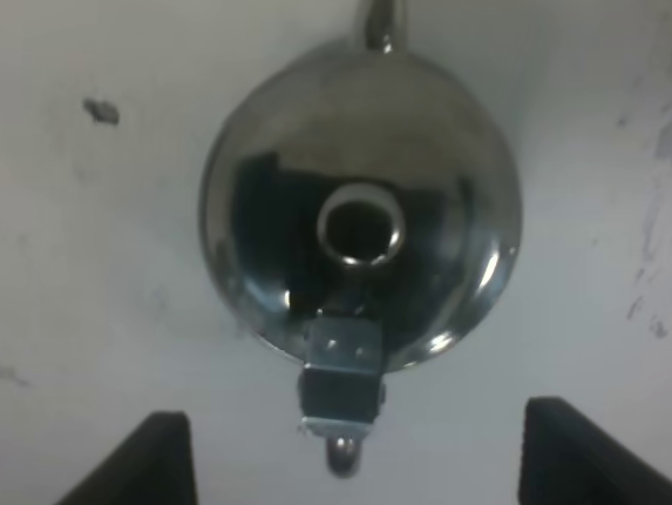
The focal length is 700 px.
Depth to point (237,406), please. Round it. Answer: About 26 cm
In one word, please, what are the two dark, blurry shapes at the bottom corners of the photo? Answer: Fingers
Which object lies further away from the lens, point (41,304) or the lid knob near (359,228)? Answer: Point (41,304)
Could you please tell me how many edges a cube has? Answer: Twelve edges
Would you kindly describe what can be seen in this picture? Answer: A shiny, round metal object with a raised ring at its centre sits on a pale surface with some dark marks. A squarish metal piece sticks out from its lower edge, and a narrower part extends from the top. Two dark, blurry gripper fingers show at the bottom corners.
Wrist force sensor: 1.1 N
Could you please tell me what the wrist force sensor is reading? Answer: The wrist force sensor is reading 1.1 N.
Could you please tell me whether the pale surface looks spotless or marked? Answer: Marked with dark spots
